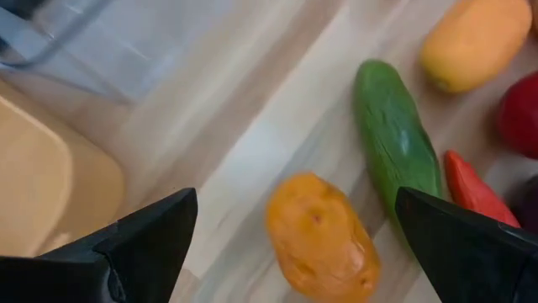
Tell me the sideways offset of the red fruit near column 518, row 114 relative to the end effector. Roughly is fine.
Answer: right 6 inches
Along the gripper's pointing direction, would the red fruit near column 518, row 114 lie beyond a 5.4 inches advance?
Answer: no
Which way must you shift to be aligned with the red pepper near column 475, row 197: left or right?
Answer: right
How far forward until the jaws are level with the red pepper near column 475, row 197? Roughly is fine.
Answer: 3 inches
